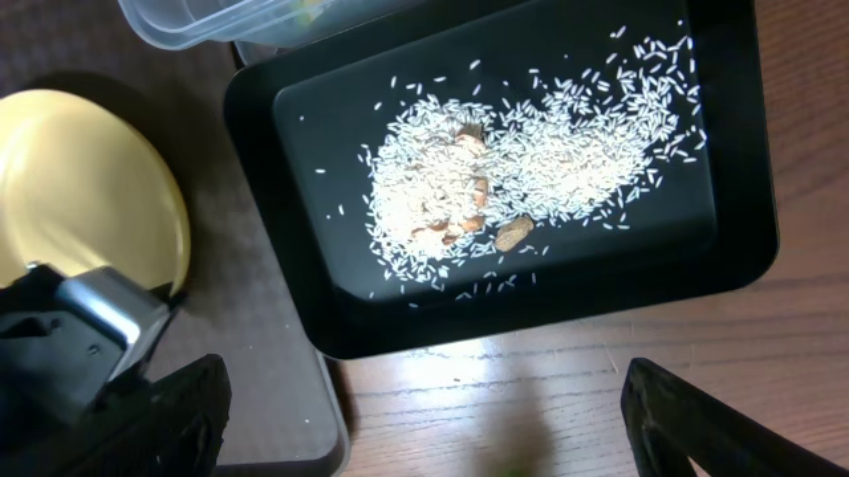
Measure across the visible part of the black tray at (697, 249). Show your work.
True span ≈ 27.3 cm
Opposite edges: (257, 204), (762, 111)
Span in the image = sqrt((762 - 257)^2 + (204 - 111)^2) = 513 px
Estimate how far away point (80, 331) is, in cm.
19.2
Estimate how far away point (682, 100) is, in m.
0.237
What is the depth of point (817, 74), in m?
0.226
